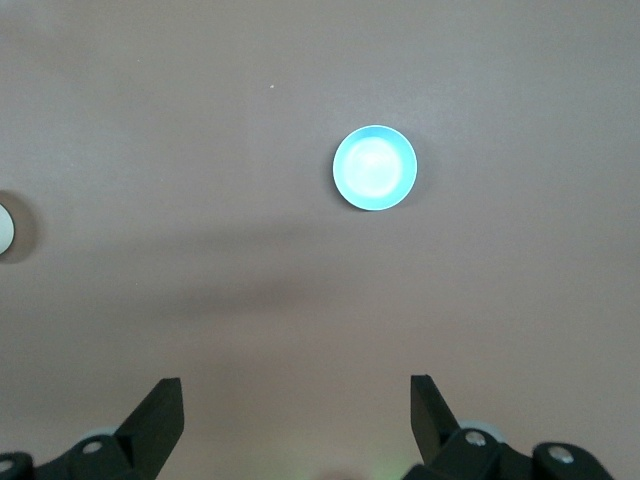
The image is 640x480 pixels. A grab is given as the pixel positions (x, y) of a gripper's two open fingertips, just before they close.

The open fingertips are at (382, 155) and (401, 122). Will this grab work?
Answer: Yes

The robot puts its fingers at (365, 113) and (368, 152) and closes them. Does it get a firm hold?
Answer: Yes

